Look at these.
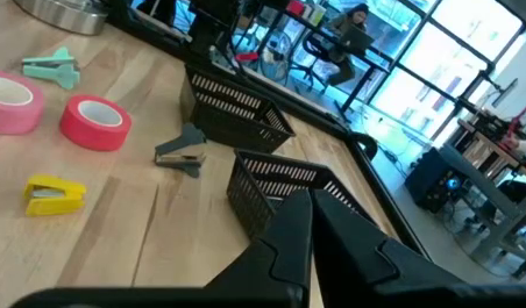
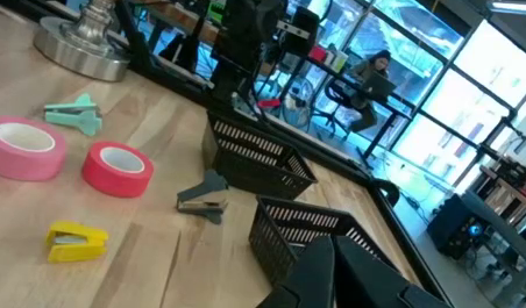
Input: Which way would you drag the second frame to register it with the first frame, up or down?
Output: Up.
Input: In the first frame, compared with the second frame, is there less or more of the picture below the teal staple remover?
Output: More.
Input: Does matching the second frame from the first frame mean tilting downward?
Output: No.
